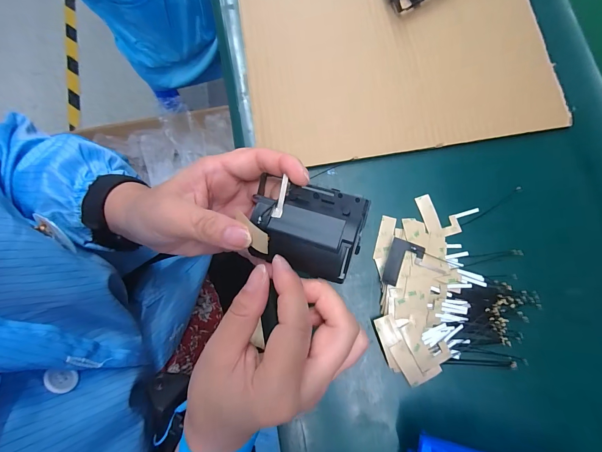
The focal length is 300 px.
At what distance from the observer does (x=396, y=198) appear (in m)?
0.286

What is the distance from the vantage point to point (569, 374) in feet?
0.842

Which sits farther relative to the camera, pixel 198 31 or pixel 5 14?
pixel 5 14

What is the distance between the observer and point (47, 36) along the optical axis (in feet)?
4.321

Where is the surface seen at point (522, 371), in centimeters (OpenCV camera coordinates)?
(18.5, 12.2, 25.4)

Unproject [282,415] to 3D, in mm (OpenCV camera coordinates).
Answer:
(-9, 91, 145)

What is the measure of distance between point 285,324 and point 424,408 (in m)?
0.180

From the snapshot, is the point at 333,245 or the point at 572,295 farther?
the point at 572,295

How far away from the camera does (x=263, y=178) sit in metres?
0.201

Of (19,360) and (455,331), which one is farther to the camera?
(455,331)

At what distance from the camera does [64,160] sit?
0.770 feet

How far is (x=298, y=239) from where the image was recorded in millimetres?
172

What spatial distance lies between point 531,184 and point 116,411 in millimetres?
389

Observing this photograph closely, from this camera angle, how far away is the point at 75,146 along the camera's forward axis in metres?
0.243

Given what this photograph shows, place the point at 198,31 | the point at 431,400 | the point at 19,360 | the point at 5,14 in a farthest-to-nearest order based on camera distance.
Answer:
the point at 5,14
the point at 198,31
the point at 431,400
the point at 19,360

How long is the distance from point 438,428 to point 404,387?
3.9 cm

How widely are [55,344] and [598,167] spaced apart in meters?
0.453

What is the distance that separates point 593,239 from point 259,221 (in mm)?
300

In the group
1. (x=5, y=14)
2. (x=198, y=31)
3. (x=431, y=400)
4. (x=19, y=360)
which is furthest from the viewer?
(x=5, y=14)

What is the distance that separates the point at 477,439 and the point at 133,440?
0.867 feet

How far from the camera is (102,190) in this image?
0.230 meters

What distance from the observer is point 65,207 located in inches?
9.35

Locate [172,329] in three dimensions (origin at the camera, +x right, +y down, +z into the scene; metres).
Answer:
(-0.141, 0.114, 0.335)
